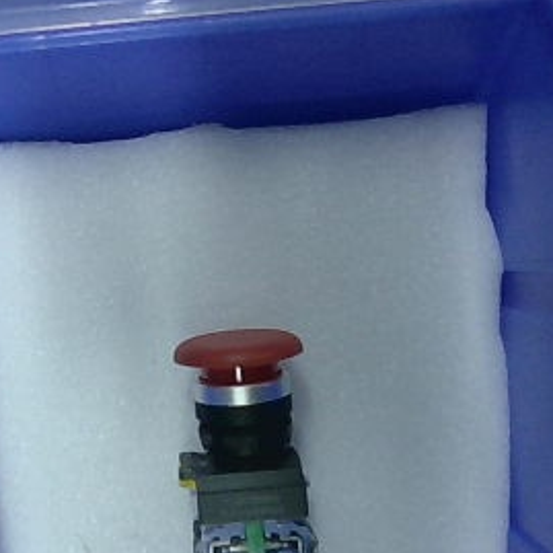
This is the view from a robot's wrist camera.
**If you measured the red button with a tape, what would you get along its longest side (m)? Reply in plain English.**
That's around 0.034 m.

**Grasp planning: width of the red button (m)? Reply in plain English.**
That'd be about 0.016 m.

